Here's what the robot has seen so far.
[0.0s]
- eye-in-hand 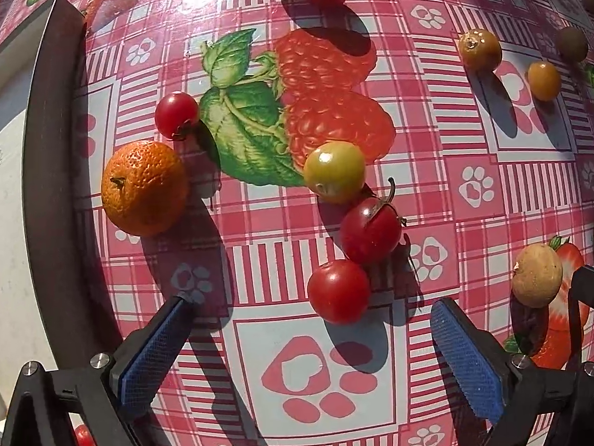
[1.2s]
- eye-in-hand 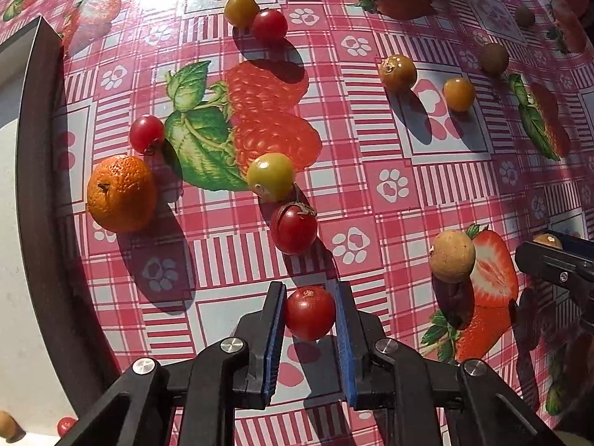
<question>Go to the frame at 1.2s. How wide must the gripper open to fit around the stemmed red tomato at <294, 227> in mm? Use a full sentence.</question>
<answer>From the image, the width of the stemmed red tomato at <294, 227> is estimated at 21 millimeters.</answer>
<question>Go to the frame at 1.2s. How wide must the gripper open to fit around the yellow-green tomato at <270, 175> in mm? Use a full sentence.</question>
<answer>The real width of the yellow-green tomato at <270, 175> is roughly 22 millimeters.</answer>
